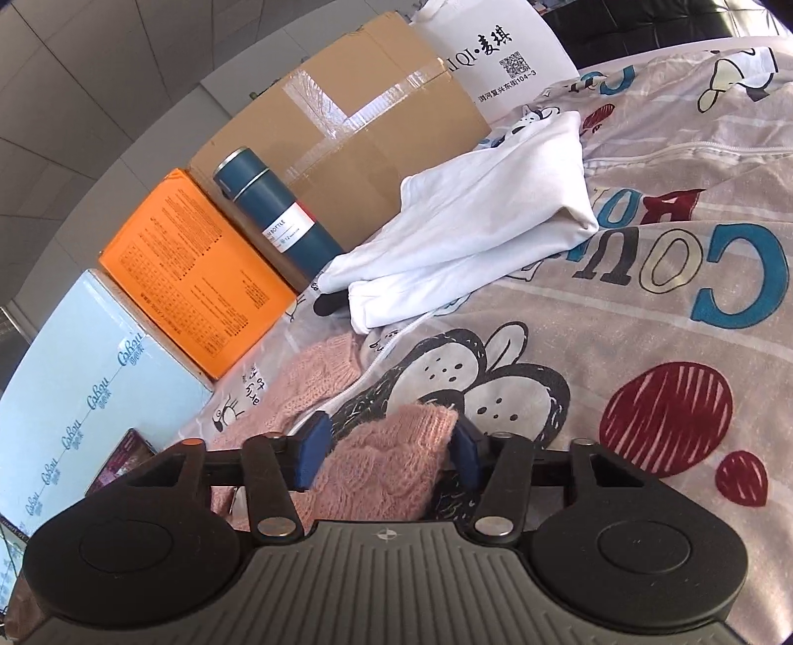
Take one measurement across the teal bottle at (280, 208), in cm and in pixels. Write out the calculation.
Physical span ~ 6.0 cm
Edge pixels: (260, 229), (294, 196)
Apparent span = sqrt((294 - 260)**2 + (229 - 196)**2) = 47 px
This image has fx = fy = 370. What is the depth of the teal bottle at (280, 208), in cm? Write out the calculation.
Distance = focal length * physical span / apparent span = 370 * 6.0 / 47 = 47.2 cm
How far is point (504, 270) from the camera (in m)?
0.22
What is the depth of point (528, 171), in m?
0.22
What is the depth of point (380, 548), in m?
0.05
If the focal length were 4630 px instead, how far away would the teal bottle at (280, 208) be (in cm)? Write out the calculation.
Distance = focal length * physical span / apparent span = 4630 * 6.0 / 47 = 591.1 cm
